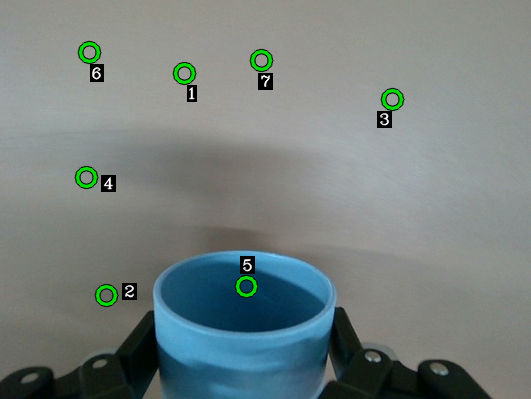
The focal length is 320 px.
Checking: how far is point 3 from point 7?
approximately 9.8 cm
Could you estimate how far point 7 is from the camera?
approximately 23.0 cm
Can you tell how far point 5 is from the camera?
approximately 17.7 cm
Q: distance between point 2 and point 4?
approximately 9.5 cm
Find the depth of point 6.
approximately 23.8 cm
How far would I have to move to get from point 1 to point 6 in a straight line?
approximately 7.4 cm
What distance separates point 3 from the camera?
approximately 22.6 cm
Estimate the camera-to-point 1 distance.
approximately 23.5 cm
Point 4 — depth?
approximately 24.7 cm
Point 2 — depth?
approximately 25.5 cm
